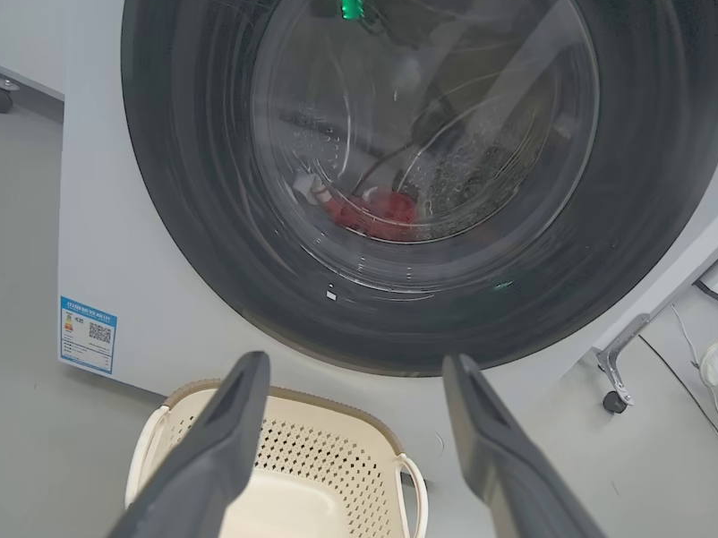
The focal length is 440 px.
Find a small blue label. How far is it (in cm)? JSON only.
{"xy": [87, 322], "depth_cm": 48.9}
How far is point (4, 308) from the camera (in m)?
0.586
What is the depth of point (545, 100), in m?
0.369
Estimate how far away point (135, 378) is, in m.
0.541
